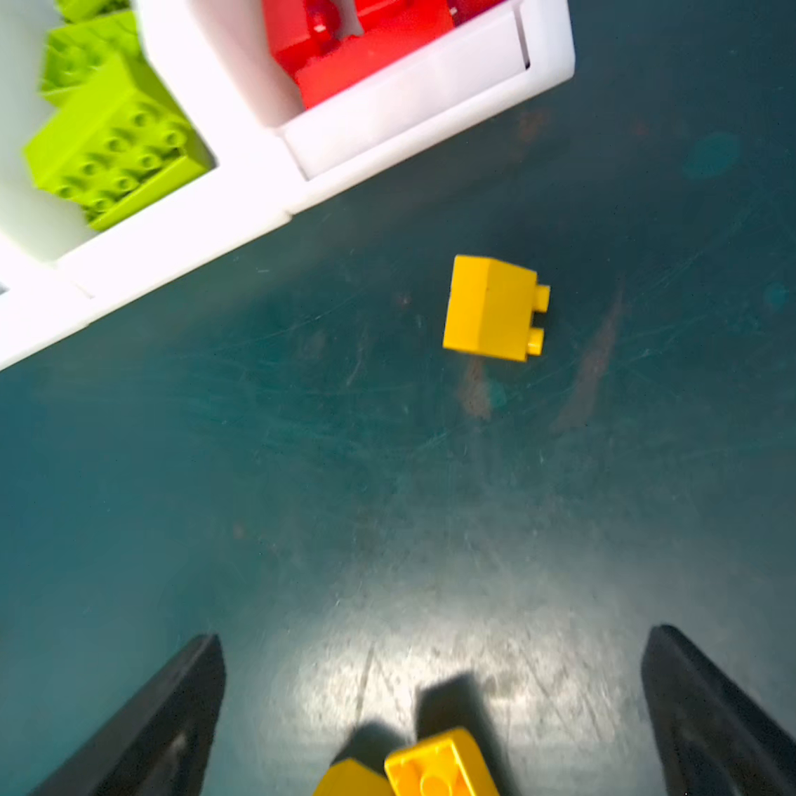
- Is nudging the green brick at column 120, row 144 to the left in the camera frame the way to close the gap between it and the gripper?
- no
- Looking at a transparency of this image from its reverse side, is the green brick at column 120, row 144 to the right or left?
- right
